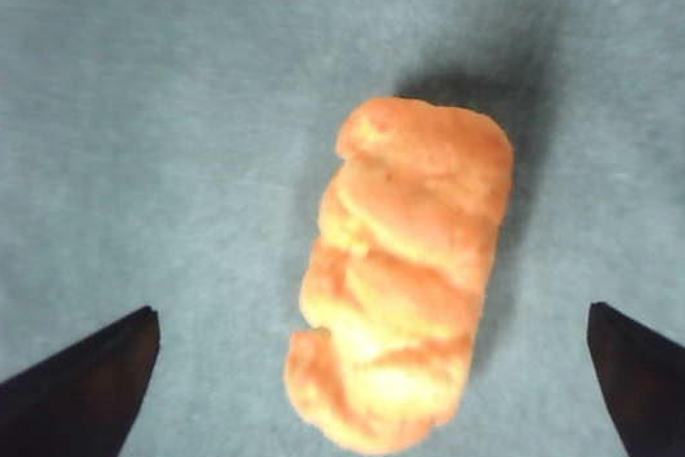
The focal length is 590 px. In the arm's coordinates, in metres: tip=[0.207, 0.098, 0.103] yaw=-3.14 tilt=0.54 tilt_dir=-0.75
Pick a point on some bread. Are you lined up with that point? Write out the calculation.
Bread: pixel (401, 272)
Going straight down, the gripper lands at: (431, 292)
Error right in the picture ≈ -0.008 m
Error up in the picture ≈ 0.005 m
Picture right, in the arm's axes = (cos(yaw), sin(yaw)) = (cos(-3.14), sin(-3.14)) = (-1.000, -0.002)
Picture up, in the arm's axes = (-sin(yaw), cos(yaw)) = (0.002, -1.000)
Move = error right * picture right + error up * picture up = -0.008 * (-1.000, -0.002) + 0.005 * (0.002, -1.000) = (0.008, -0.005) m
Target = tip + move = (0.207, 0.098) + (0.008, -0.005) = (0.215, 0.093) m
Distance to move = sqrt(0.008^2 + (-0.005)^2) = 0.009 m
Lined up (within 0.02 m)? 0.009 < 0.02, so yes
